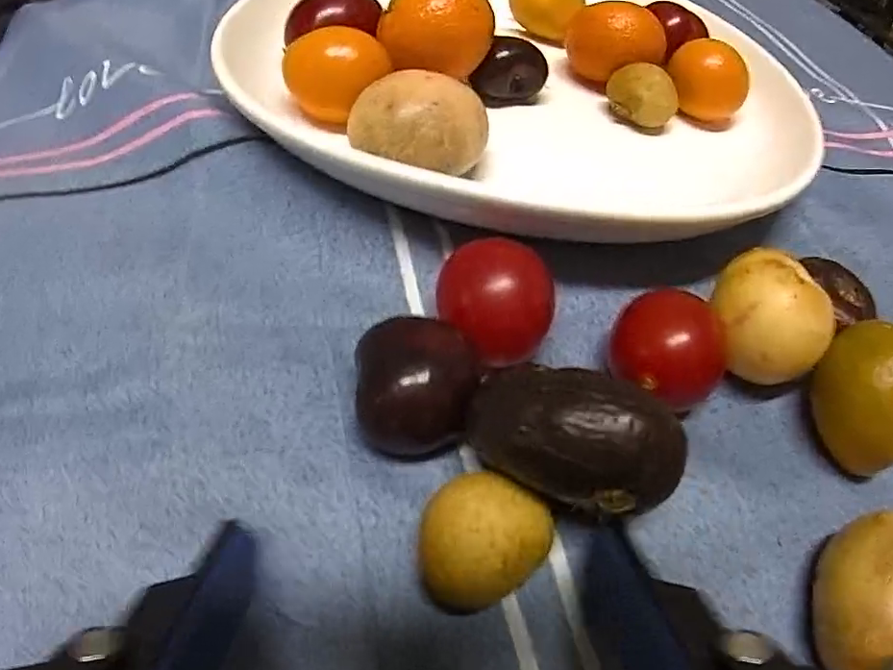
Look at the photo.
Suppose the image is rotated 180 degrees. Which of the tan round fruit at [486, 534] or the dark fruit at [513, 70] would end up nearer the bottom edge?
the dark fruit
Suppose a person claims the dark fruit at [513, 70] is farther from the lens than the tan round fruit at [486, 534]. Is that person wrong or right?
right
